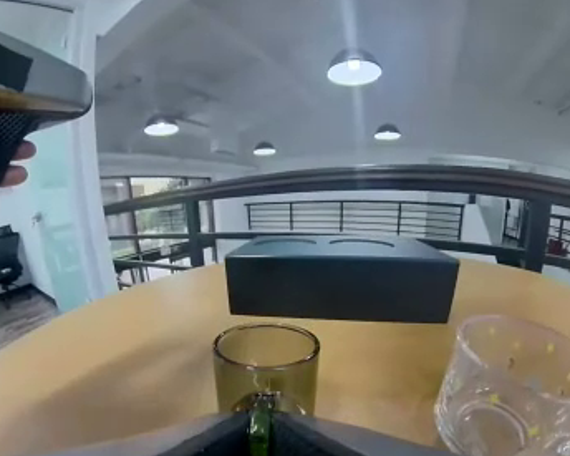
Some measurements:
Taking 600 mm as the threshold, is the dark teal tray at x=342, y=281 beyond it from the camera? no
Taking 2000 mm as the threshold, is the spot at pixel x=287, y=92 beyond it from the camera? yes
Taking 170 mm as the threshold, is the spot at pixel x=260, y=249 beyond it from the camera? yes
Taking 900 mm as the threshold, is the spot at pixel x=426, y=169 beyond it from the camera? no
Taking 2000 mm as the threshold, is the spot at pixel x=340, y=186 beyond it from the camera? no
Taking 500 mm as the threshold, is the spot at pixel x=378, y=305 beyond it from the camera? no
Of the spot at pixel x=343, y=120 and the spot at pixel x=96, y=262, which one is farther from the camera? the spot at pixel x=343, y=120
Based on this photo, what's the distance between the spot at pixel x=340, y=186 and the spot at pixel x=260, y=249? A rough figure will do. 607 mm
